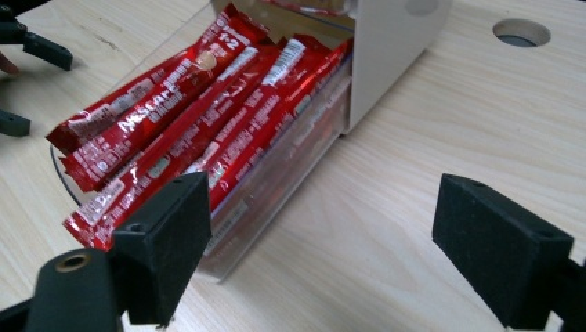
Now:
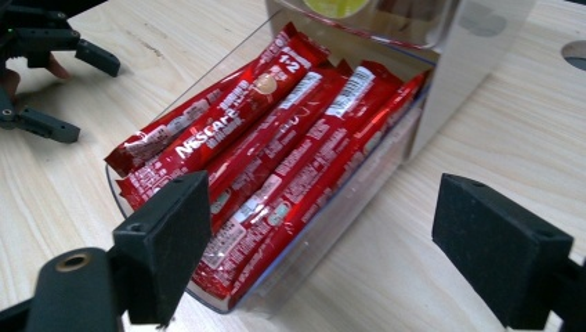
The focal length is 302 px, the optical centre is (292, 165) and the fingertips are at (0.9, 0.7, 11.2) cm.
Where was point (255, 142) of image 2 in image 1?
[192, 111]
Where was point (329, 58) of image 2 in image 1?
[269, 36]
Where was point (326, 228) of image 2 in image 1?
[267, 191]
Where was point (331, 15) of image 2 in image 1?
out of view
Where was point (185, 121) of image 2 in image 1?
[130, 100]
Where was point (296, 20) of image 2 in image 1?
[238, 2]
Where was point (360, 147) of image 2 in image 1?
[290, 110]
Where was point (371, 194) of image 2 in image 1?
[313, 161]
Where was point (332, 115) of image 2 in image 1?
[266, 84]
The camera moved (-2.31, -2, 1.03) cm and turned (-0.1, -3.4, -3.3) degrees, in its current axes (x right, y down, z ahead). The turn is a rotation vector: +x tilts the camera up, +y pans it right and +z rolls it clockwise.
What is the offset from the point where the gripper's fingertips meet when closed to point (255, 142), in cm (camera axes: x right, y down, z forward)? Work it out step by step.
Same point in image 1: (192, 111)
Lens distortion: small
Without the rotation = (192, 111) rotated by (0.1, 3.4, 3.3) degrees = (215, 106)
Shift in x = 215 − 255 = -40 px
Pixels from centre = 215 − 292 = -77 px
Depth = (focal length × move right − pixels from centre × move ahead) / shift = (302 × (-2.31) − (-77) × 1.03) / (-40) = (-697.62 − (-79.31)) / (-40) = -618.31 / (-40) = 15.5 cm
Right of the camera = (x − centre x) × depth / focal length = (255 − 292) × 15.5 / 302 = -1.9 cm
Down from the camera = (y − centre y) × depth / focal length = (142 − 165) × 15.5 / 302 = -1.2 cm
From the fingertips = (right, down, depth) − fingertips = (-1.9, -1.2, 15.5) − (0.9, 0.7, 11.2) = (-2.8, -1.9, 4.3) cm
Between the fingers? no
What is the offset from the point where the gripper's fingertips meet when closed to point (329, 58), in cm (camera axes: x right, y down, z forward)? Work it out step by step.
Same point in image 1: (269, 36)
Lens distortion: small
Without the rotation = (269, 36) rotated by (0.1, 3.4, 3.3) degrees = (294, 35)
Shift in x = 294 − 329 = -35 px
Pixels from centre = 294 − 292 = 2 px
Depth = (focal length × move right − pixels from centre × move ahead) / shift = (302 × (-2.31) − 2 × 1.03) / (-35) = (-697.62 − 2.06) / (-35) = -699.68 / (-35) = 20.0 cm
Right of the camera = (x − centre x) × depth / focal length = (329 − 292) × 20.0 / 302 = 2.5 cm
Down from the camera = (y − centre y) × depth / focal length = (58 − 165) × 20.0 / 302 = -7.1 cm
From the fingertips = (right, down, depth) − fingertips = (2.5, -7.1, 20.0) − (0.9, 0.7, 11.2) = (1.6, -7.8, 8.8) cm
Between the fingers? no
